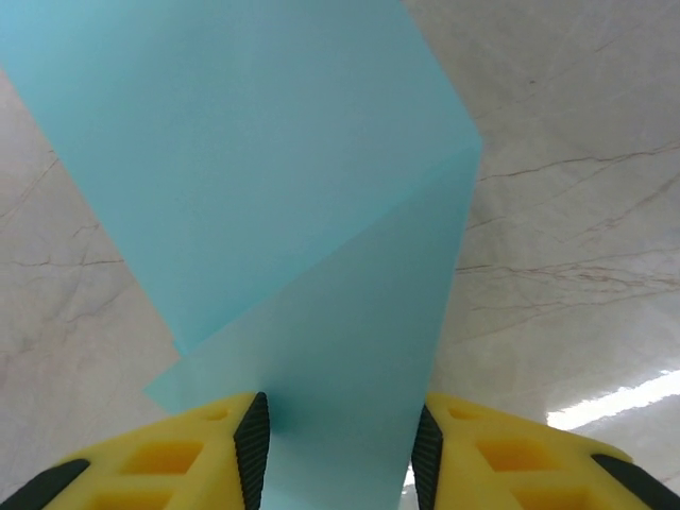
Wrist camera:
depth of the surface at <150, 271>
About 5.3 inches from the camera.
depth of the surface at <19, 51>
About 5.7 inches from the camera.
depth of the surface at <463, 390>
About 4.4 inches from the camera.
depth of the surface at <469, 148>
About 4.3 inches from the camera.
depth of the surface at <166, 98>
About 5.1 inches from the camera.
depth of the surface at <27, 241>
About 5.8 inches from the camera.
